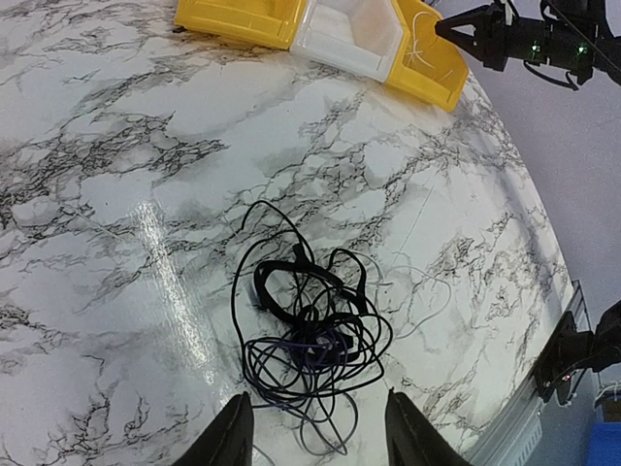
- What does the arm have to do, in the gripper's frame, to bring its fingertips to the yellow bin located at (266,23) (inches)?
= left: 2.0, then up: 6.6, then forward: 10.8
